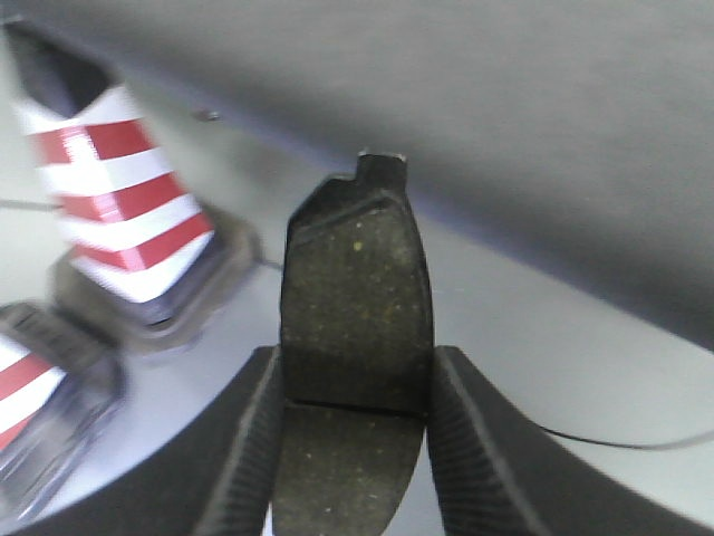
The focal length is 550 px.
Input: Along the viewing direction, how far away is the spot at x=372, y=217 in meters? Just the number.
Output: 0.114
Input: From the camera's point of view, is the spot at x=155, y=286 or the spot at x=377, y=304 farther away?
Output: spot at x=155, y=286
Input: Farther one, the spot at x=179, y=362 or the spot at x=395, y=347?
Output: spot at x=179, y=362
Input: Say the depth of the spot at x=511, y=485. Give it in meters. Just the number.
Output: 0.069
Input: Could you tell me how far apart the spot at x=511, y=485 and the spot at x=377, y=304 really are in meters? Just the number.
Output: 0.052
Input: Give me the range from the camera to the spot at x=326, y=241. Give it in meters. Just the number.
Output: 0.115
